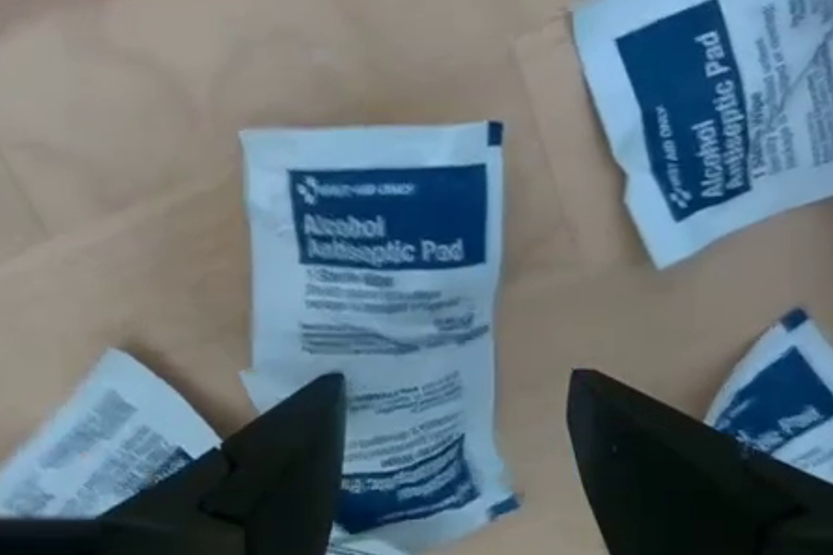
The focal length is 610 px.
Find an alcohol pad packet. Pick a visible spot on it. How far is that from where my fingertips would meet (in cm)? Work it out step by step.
Where the fingertips would meet: pixel (455, 395), depth ~ 10.9 cm
Alcohol pad packet: pixel (380, 298), depth ~ 11.4 cm
Ahead = object depth - fingertip depth = 11.4 - 10.9 = 0.5 cm
Right of the fingertips ~ -1.4 cm
Down from the fingertips ~ -1.7 cm
Straight-line distance = sqrt(ahead**2 + right**2 + down**2) = sqrt(0.5**2 + (-1.4)**2 + (-1.7)**2) = 2.3 cm
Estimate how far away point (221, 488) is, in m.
0.06
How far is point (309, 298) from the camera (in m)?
0.12
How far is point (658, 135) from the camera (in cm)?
11.0
